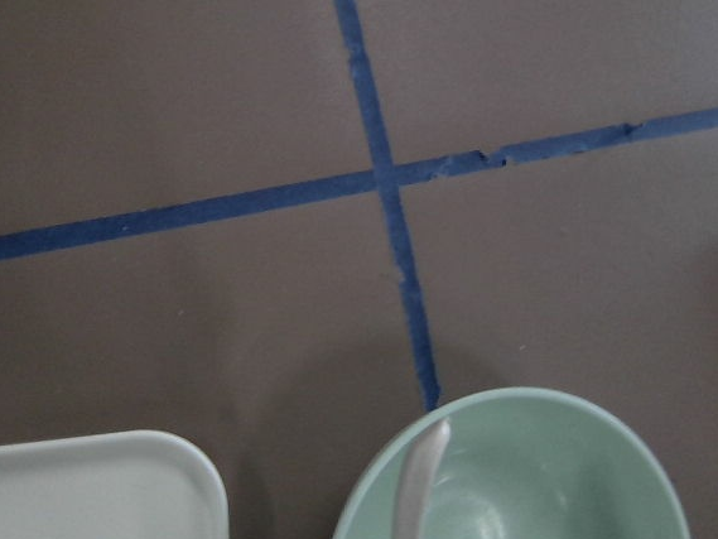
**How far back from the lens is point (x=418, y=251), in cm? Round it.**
27 centimeters

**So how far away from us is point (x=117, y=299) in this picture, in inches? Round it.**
10 inches

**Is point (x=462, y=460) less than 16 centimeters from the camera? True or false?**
false

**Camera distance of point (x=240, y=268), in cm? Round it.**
25 centimeters

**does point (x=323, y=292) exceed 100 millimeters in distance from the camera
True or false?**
true

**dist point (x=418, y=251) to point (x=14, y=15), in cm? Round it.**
20 centimeters

